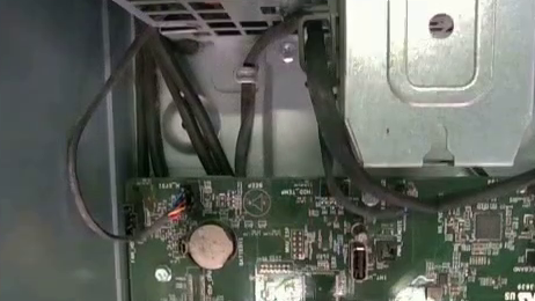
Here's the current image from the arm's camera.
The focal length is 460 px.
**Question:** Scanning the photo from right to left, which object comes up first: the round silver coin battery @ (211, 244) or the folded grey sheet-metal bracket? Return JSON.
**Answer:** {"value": "the folded grey sheet-metal bracket"}

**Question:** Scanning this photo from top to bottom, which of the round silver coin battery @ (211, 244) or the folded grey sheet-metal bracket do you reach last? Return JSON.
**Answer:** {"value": "the round silver coin battery"}

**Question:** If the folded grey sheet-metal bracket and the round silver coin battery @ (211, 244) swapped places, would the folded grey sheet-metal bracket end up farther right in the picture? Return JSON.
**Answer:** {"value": "no"}

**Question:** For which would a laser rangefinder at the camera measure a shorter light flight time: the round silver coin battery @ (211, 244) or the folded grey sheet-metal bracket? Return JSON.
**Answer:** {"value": "the folded grey sheet-metal bracket"}

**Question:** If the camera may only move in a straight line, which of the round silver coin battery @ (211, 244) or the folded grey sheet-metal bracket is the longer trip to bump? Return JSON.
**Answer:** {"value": "the round silver coin battery"}

